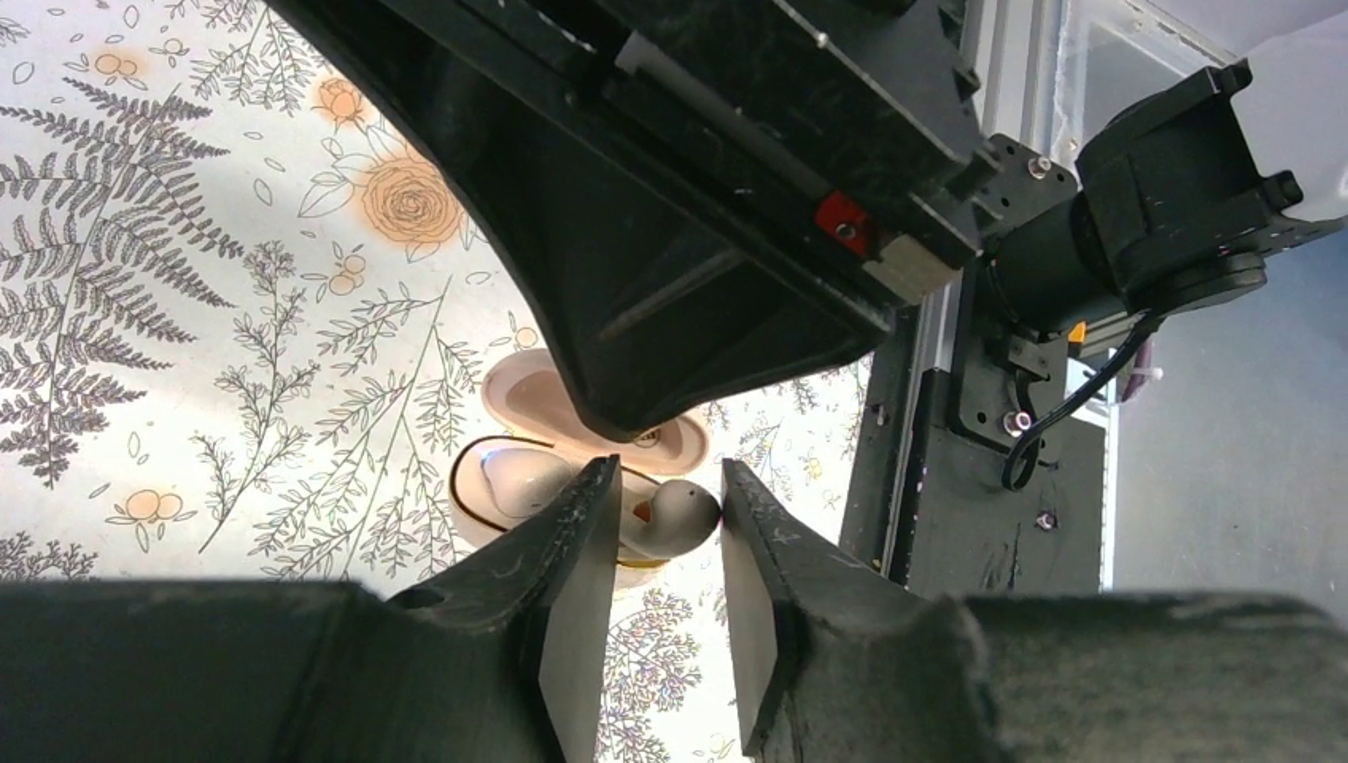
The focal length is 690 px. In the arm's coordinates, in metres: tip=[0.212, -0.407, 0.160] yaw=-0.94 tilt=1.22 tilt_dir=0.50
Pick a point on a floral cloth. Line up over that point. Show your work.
Floral cloth: pixel (264, 310)
Where the gripper would land: (667, 474)
Offset right in the picture ≈ -0.120 m
Offset up in the picture ≈ 0.084 m
Picture right, in the arm's axes = (cos(yaw), sin(yaw)) = (cos(-0.94), sin(-0.94)) = (0.590, -0.808)
Picture up, in the arm's axes = (-sin(yaw), cos(yaw)) = (0.808, 0.590)
Move = offset right × picture right + offset up × picture up = -0.120 × (0.590, -0.808) + 0.084 × (0.808, 0.590) = (-0.003, 0.147) m
Goal = tip + move = (0.212, -0.407) + (-0.003, 0.147) = (0.209, -0.260) m
Length of the move = √((-0.003)² + 0.147²) = 0.147 m
Lined up before the move (within 0.02 m)? 0.147 ≥ 0.02, so no
